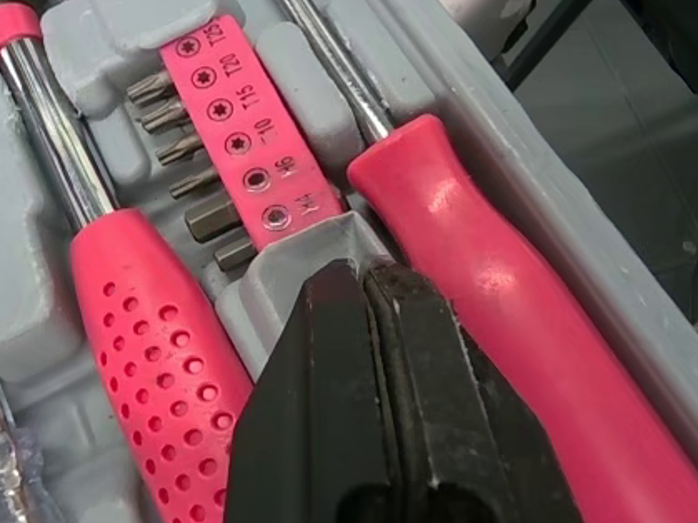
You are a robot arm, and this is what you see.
1. What's the depth to the hammer at (20, 65) (mm)? No need to be exact.
119 millimetres.
2. How much deeper does the surface at (215, 313) sit in the image than the surface at (344, 375) (mm)? No need to be exact.
40 millimetres.
3. Determine the distance from the bit strip at (244, 149) to the pink-handled screwdriver at (485, 267). In mm, please. No need to be exact.
45 millimetres.
4. How far away from the viewer does the pink-handled screwdriver at (485, 267) sit (mm)? No need to be exact.
101 millimetres.
5. Where along the depth axis is the bit strip at (244, 149), counting from the camera (mm)? No need to be exact.
112 millimetres.
